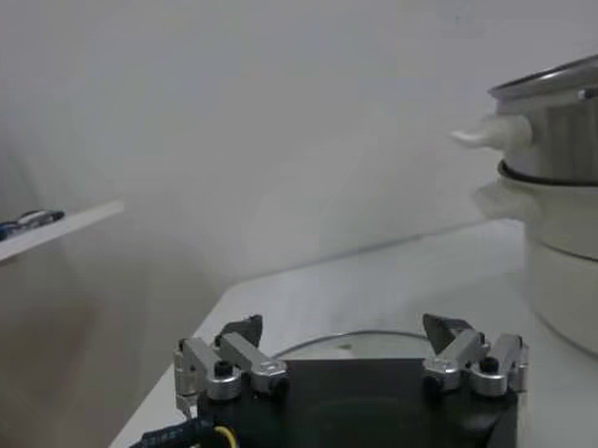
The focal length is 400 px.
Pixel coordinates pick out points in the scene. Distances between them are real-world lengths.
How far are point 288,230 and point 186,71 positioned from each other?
1.049 feet

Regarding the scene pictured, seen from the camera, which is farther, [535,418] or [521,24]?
[521,24]

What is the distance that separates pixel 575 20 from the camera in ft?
1.852

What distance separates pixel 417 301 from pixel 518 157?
225 millimetres

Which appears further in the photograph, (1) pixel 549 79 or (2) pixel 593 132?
(1) pixel 549 79

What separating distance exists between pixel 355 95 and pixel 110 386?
31.03 inches

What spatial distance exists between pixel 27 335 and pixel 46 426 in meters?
0.235

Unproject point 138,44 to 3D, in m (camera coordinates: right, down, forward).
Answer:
(-0.268, -0.300, 0.686)

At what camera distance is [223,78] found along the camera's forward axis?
0.677 meters

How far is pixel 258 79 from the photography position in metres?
0.668

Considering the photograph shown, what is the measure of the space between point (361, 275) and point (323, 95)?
0.980ft

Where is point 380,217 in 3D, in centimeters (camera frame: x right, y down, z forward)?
(14.3, -1.2, 69.4)

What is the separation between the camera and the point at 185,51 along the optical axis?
67.6 centimetres

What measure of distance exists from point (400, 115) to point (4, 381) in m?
1.020

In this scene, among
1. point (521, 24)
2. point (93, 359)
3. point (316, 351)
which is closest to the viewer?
point (316, 351)

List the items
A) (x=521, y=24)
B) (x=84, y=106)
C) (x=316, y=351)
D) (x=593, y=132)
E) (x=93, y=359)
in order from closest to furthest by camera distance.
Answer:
1. (x=593, y=132)
2. (x=316, y=351)
3. (x=521, y=24)
4. (x=84, y=106)
5. (x=93, y=359)

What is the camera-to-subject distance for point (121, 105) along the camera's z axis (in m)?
0.718

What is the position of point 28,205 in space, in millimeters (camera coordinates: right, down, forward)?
(-521, -36, 799)

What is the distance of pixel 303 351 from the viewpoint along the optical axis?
445 mm

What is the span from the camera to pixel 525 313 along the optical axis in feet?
1.271

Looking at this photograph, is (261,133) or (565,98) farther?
(261,133)

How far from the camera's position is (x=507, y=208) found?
320 millimetres

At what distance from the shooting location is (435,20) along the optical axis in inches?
23.59
